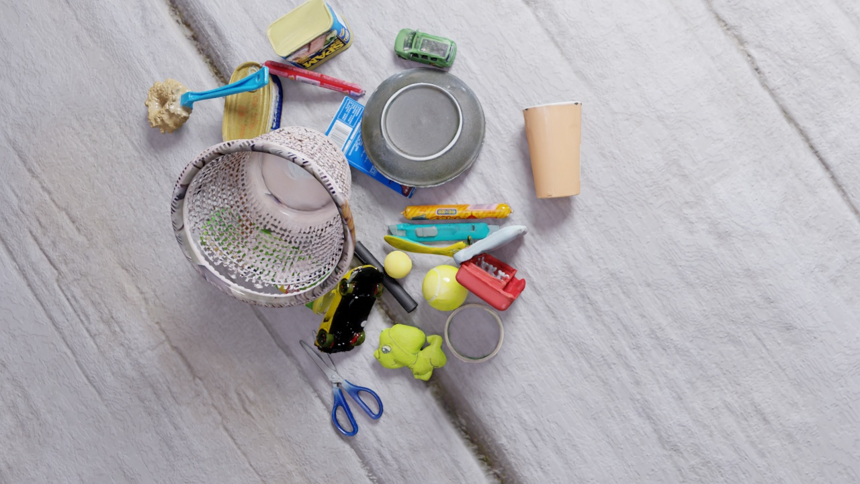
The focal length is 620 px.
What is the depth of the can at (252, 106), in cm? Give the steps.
Opposite edges: (251, 61), (251, 138)
Physical size across the line of sight: about 11.5 cm
Size in pixels = 138 - 61 = 77 px
Distance from the camera = focal length * physical size / size in pixels = 620 * 11.5 / 77 = 92.6 cm
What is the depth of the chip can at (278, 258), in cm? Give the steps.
Opposite edges: (196, 240), (342, 246)
Physical size across the line of sight: about 21.8 cm
Size in pixels = sqrt((342 - 196)^2 + (246 - 240)^2) = 146 px
Distance from the camera = focal length * physical size / size in pixels = 620 * 21.8 / 146 = 92.6 cm
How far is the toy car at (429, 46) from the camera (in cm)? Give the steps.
Opposite edges: (395, 41), (455, 56)
Physical size across the line of sight: about 8.8 cm
Size in pixels = sqrt((455 - 395)^2 + (56 - 41)^2) = 62 px
Distance from the camera = focal length * physical size / size in pixels = 620 * 8.8 / 62 = 88.0 cm
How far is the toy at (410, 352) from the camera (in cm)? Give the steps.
Opposite edges: (379, 339), (446, 362)
Physical size across the line of sight: about 10.4 cm
Size in pixels = sqrt((446 - 379)^2 + (362 - 339)^2) = 71 px
Distance from the camera = focal length * physical size / size in pixels = 620 * 10.4 / 71 = 90.8 cm
